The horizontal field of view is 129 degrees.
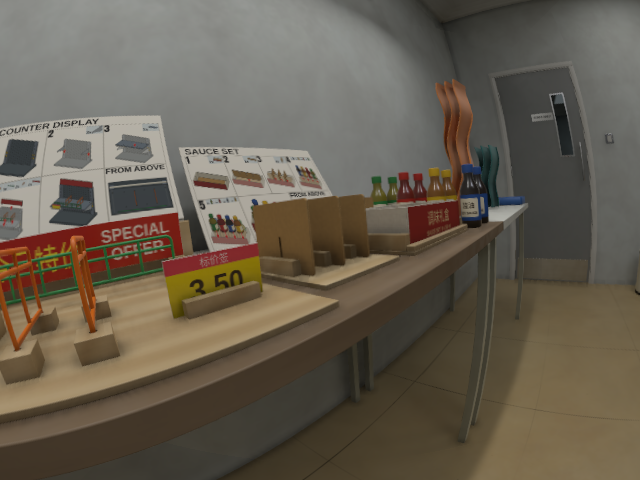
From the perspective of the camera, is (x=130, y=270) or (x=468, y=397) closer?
(x=130, y=270)

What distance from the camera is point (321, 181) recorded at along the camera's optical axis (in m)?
0.844

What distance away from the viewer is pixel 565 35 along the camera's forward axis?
140.7 centimetres

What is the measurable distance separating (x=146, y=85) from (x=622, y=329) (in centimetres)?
255.4

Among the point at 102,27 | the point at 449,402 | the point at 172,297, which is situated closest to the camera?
the point at 172,297

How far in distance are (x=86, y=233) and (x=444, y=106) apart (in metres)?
1.088

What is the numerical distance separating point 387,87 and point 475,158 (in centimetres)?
158.2

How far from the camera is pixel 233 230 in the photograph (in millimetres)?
581

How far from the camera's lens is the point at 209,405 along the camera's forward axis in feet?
0.401

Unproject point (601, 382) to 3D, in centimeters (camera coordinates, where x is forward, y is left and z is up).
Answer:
(70.7, -128.3, -65.0)

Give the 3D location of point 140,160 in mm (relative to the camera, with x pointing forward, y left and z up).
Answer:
(480, 364, 161)

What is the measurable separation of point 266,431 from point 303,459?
0.558 ft

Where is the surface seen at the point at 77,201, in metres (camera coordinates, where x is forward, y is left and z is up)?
(0.365, 0.424, 0.067)

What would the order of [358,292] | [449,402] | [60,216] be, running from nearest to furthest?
[358,292]
[60,216]
[449,402]

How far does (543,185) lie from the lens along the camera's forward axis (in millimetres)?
1988

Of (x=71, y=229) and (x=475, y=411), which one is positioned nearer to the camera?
(x=71, y=229)

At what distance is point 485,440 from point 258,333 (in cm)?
106.8

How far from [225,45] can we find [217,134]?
0.319m

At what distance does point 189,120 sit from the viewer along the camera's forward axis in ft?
2.195

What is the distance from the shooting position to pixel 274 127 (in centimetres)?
86.9

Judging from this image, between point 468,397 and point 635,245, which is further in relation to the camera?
point 635,245

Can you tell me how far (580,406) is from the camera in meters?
0.656

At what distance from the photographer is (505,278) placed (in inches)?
93.83
